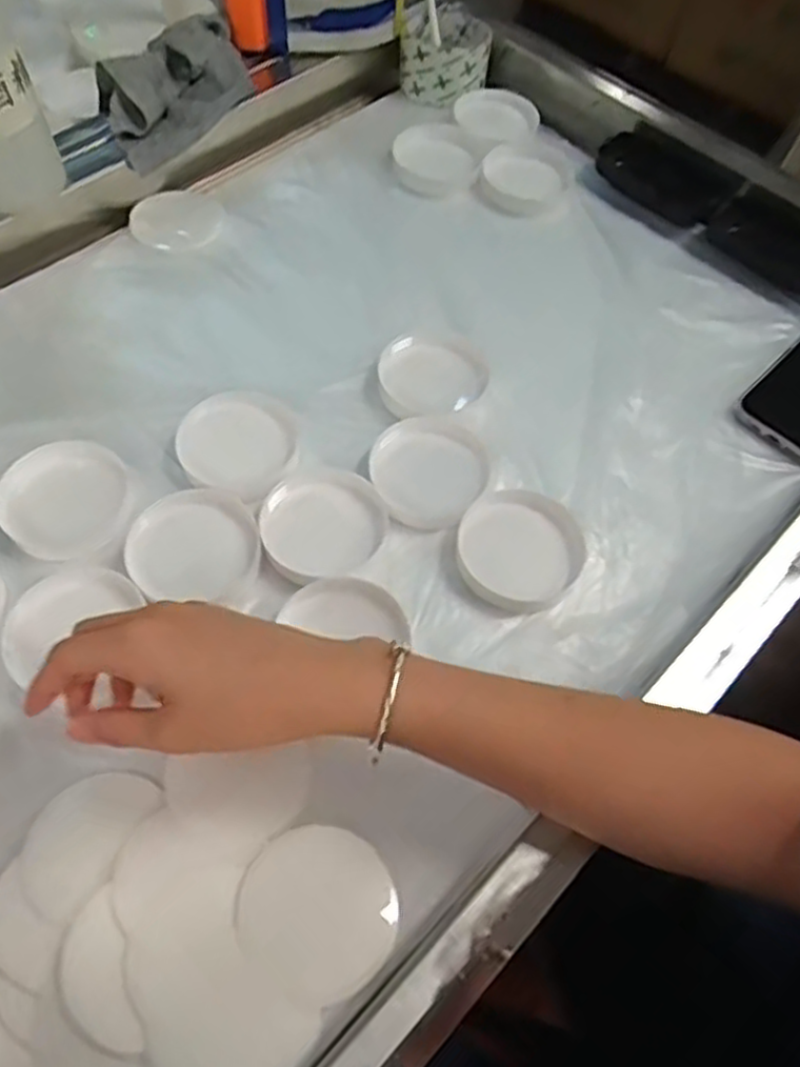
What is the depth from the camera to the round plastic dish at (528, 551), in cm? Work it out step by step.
Opposite edges: (455, 551), (586, 551)
Actual size across the view ≈ 8.1 cm
Size in the image = 586 - 455 = 131 px
Focal length ≈ 760 px
Distance from the camera = focal length * actual size / size in the image = 760 * 8.1 / 131 = 47.0 cm
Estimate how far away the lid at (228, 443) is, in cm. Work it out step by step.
Opposite edges: (174, 449), (297, 449)
Actual size across the view ≈ 7.9 cm
Size in the image = 297 - 174 = 123 px
Distance from the camera = focal length * actual size / size in the image = 760 * 7.9 / 123 = 48.8 cm
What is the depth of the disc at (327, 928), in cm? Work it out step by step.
Opposite edges: (316, 824), (316, 1009)
Actual size across the view ≈ 8.9 cm
Size in the image = 1009 - 824 = 185 px
Distance from the camera = focal length * actual size / size in the image = 760 * 8.9 / 185 = 36.6 cm
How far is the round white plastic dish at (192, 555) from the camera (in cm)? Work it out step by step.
Opposite edges: (123, 548), (261, 548)
Actual size across the view ≈ 8.3 cm
Size in the image = 261 - 123 = 138 px
Distance from the camera = focal length * actual size / size in the image = 760 * 8.3 / 138 = 45.7 cm
